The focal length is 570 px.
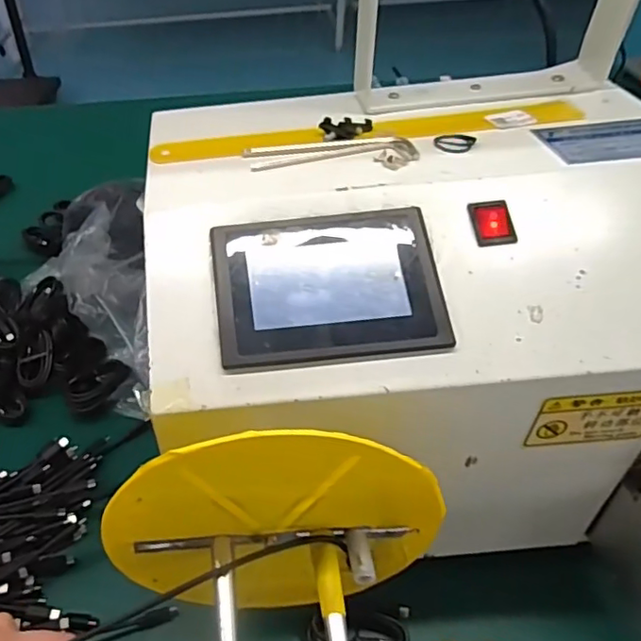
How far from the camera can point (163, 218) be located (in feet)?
1.226

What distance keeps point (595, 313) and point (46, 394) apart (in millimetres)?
523

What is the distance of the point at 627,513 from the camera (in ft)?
1.502

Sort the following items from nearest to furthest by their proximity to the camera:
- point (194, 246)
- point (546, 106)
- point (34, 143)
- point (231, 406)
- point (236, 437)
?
point (236, 437), point (231, 406), point (194, 246), point (546, 106), point (34, 143)

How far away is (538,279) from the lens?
385 millimetres

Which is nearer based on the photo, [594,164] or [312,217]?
[312,217]

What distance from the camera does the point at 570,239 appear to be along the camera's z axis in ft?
1.305

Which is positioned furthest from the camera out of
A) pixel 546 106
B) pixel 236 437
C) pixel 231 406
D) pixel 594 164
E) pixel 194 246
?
pixel 546 106

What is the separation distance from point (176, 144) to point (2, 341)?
1.065ft

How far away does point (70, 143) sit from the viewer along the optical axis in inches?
38.31

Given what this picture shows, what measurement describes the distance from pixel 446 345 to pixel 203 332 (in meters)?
0.146

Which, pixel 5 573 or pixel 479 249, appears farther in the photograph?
pixel 5 573

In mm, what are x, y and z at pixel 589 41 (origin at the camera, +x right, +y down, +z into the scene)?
(214, -230, 514)

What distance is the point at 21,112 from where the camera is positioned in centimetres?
94.8

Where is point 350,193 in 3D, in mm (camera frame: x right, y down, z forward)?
(17, -86, 395)

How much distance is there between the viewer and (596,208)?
16.12 inches

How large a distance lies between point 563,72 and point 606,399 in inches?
11.89

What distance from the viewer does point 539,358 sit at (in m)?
0.363

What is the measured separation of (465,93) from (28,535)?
0.535 m

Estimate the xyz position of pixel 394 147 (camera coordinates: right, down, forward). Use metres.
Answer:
(0.050, -0.128, 0.433)

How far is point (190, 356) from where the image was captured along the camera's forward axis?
1.105 ft

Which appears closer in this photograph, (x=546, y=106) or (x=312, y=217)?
(x=312, y=217)

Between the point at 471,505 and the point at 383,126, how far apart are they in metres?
0.296
